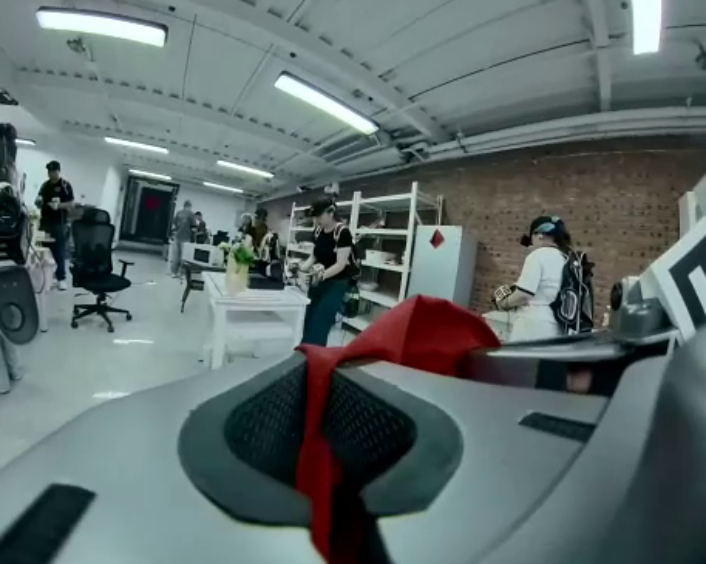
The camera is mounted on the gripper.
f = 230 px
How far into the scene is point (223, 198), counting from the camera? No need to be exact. Around 4.6 m.
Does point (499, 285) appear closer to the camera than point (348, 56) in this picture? No.
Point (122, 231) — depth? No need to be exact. Around 3.5 m.
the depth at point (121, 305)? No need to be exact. Around 2.0 m.
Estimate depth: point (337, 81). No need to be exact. Around 1.8 m.
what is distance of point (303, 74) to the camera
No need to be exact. Around 1.7 m.
